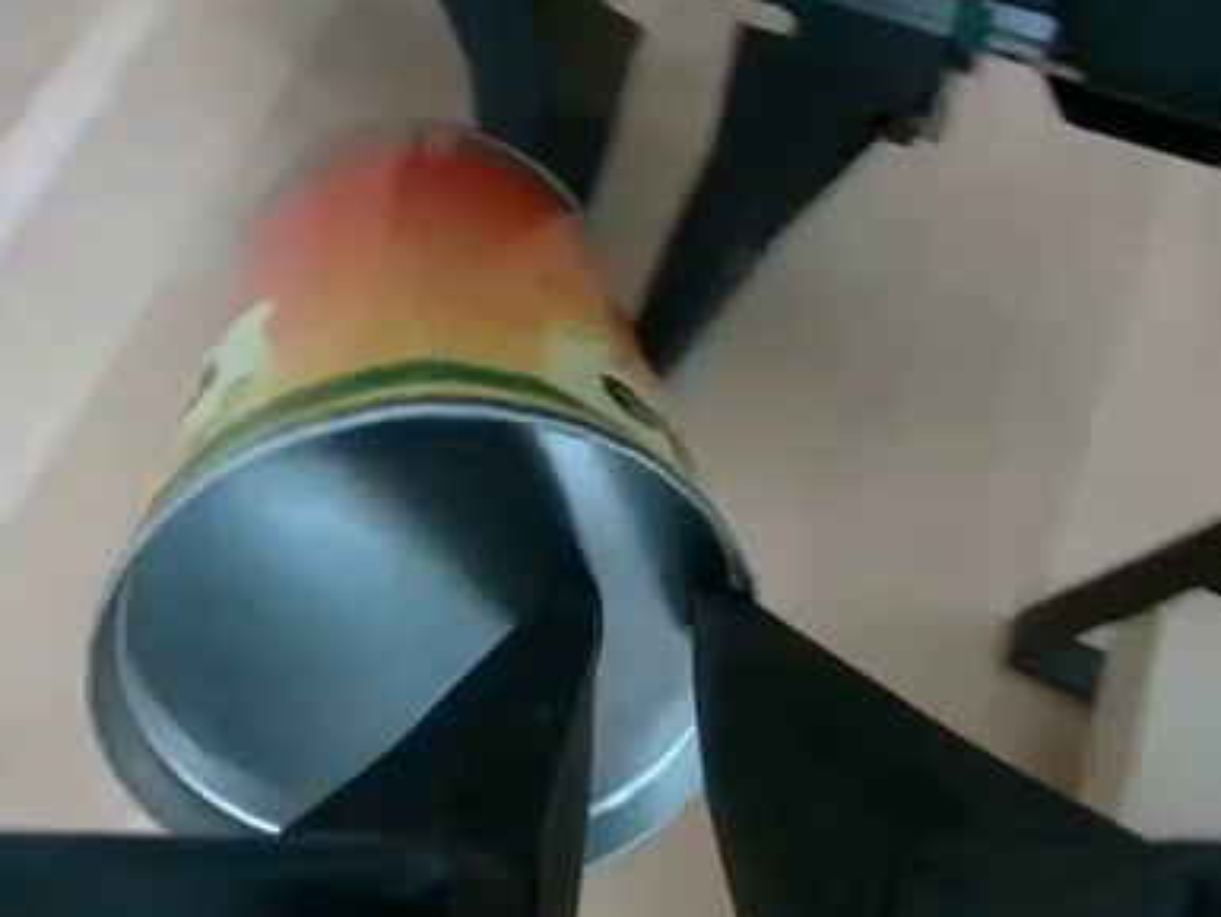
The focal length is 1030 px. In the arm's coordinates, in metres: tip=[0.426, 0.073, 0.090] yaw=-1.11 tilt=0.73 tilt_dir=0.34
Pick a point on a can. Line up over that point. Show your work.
Can: at (429, 452)
Spot straight below the gripper: (636, 623)
Offset right in the picture ≈ -0.022 m
Offset up in the picture ≈ 0.013 m
Picture right, in the arm's axes = (cos(yaw), sin(yaw)) = (cos(-1.11), sin(-1.11)) = (0.445, -0.896)
Picture up, in the arm's axes = (-sin(yaw), cos(yaw)) = (0.896, 0.445)
Move = offset right × picture right + offset up × picture up = -0.022 × (0.445, -0.896) + 0.013 × (0.896, 0.445) = (0.002, 0.025) m
Goal = tip + move = (0.426, 0.073) + (0.002, 0.025) = (0.428, 0.098) m
Distance to move = √(0.002² + 0.025²) = 0.025 m
Lined up before the move (within 0.02 m)? 0.025 ≥ 0.02, so no
